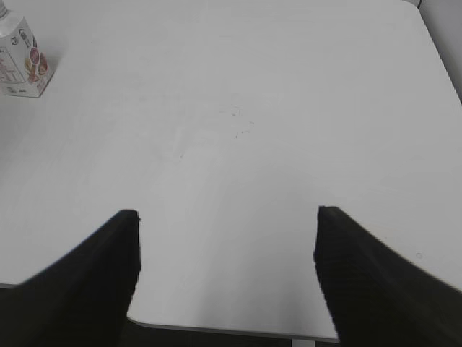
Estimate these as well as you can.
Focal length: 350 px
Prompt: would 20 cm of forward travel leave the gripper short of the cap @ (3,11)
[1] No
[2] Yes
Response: 2

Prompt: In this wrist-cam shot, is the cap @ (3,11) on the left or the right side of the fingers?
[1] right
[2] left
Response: 2

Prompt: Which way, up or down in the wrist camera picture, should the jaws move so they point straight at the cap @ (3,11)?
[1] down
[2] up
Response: 2

